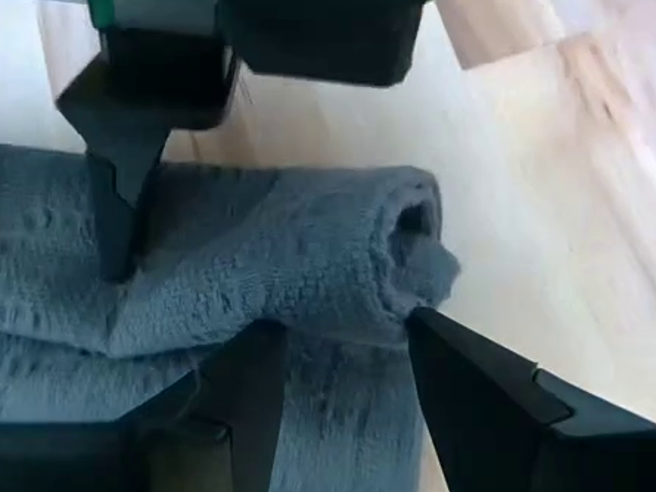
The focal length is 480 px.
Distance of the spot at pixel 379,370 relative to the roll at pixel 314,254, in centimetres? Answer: About 5.0 cm.
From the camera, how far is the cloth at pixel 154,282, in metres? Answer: Approximately 0.132 m.
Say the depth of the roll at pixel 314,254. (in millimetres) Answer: Looks like 112 mm.
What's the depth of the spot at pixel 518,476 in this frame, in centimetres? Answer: Roughly 6.4 cm from the viewpoint.
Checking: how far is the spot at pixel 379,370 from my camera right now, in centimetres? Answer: Approximately 14.3 cm.
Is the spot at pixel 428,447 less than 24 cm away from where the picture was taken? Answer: yes
